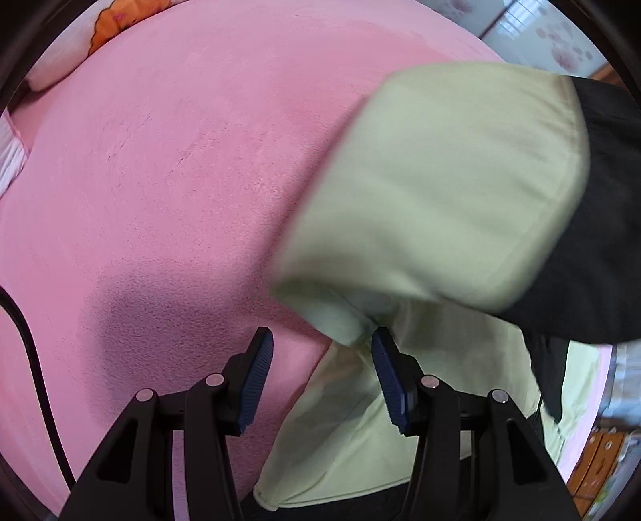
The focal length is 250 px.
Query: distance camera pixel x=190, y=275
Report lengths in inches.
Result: Around 4.4 inches
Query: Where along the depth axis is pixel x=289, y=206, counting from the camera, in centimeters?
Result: Around 13.3 centimeters
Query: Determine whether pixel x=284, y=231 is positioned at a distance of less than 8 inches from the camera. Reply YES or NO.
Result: YES
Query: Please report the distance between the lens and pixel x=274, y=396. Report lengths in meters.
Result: Around 0.111 meters
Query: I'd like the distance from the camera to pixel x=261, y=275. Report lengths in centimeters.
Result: Around 12.2 centimeters
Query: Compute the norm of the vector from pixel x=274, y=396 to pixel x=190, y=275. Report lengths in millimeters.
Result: Around 73 millimeters
